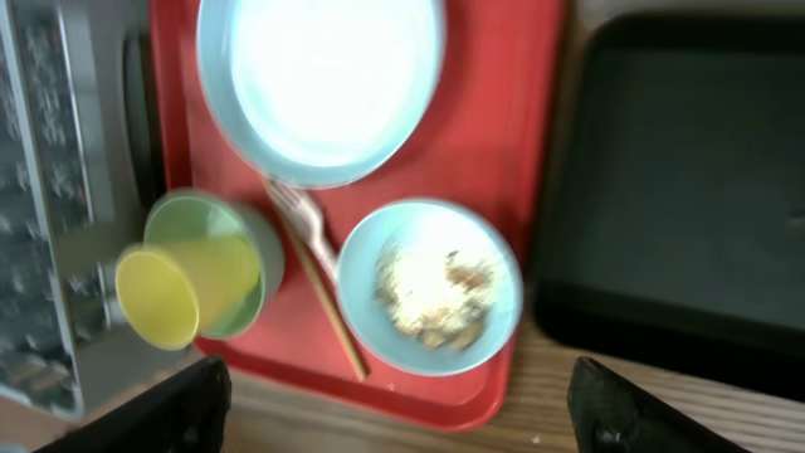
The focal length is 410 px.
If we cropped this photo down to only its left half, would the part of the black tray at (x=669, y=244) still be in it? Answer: no
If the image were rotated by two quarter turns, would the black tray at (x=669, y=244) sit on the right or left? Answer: left
